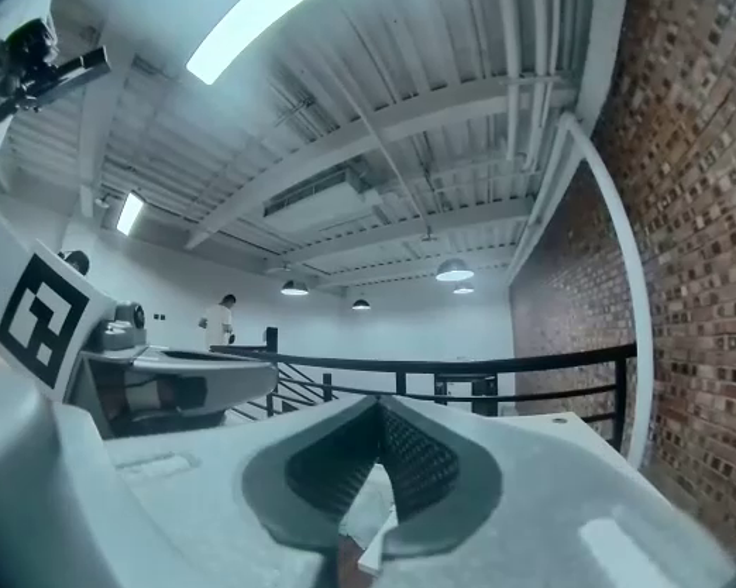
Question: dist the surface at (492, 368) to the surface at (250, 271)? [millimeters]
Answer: 4834 millimeters

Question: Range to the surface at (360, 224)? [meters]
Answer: 3.452 meters

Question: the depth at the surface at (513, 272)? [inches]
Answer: 169.8 inches

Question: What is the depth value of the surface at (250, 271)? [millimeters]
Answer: 4462 millimeters

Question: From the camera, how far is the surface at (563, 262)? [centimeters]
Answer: 187.8 centimeters

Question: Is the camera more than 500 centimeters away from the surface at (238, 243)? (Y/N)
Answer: N

